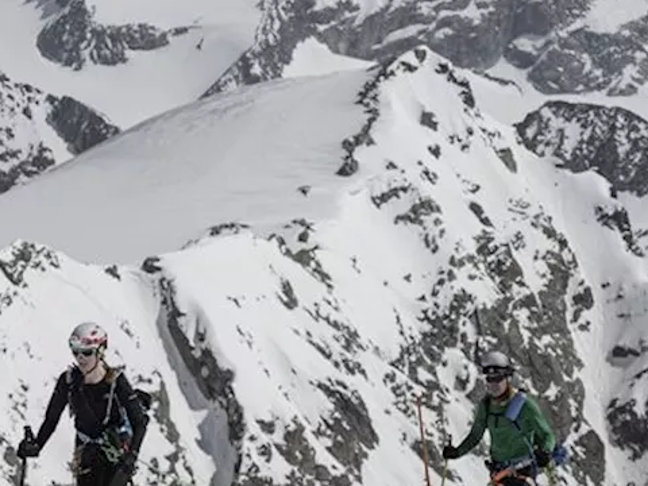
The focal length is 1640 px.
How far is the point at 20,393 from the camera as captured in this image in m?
77.2

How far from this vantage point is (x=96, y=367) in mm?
21734

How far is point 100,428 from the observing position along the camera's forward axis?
852 inches

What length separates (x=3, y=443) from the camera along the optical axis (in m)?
72.3

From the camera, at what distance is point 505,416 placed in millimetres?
22961

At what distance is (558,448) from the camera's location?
73.3 ft

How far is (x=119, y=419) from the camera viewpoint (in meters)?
21.6

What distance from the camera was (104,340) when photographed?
21.6 m
